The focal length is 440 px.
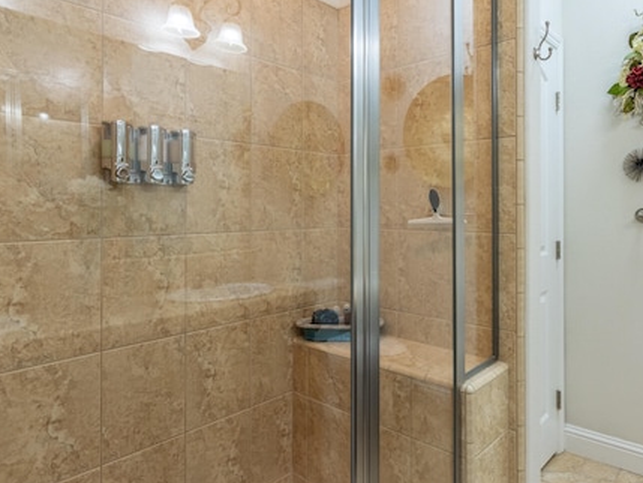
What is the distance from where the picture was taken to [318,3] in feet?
5.00

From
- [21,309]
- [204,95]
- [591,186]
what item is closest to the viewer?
[21,309]

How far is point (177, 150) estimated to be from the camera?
155 centimetres

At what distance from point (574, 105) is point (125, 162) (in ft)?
6.24

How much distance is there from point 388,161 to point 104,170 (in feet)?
2.81

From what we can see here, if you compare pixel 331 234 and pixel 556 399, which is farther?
pixel 556 399

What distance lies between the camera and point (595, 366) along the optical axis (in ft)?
6.41

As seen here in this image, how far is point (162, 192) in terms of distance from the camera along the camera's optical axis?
5.07ft

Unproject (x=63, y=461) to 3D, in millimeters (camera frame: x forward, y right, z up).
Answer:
(1411, -717, -619)

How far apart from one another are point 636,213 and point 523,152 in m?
0.82

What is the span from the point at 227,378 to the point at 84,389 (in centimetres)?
43

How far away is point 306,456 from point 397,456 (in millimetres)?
429

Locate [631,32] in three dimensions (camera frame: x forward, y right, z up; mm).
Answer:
(1730, 1357, 917)

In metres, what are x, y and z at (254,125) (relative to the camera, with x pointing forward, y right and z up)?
(1.65, -0.24, 0.43)

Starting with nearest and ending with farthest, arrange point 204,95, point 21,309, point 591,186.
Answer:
point 21,309
point 204,95
point 591,186

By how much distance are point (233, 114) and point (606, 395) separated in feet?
6.66

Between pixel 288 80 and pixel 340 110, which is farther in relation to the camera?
pixel 288 80

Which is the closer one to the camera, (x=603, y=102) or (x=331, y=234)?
(x=331, y=234)

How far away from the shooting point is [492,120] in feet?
4.74

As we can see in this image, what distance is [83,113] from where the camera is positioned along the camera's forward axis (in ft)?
4.54

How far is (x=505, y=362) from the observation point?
147cm

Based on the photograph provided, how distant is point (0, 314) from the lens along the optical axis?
4.25 ft

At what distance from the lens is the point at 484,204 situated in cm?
145
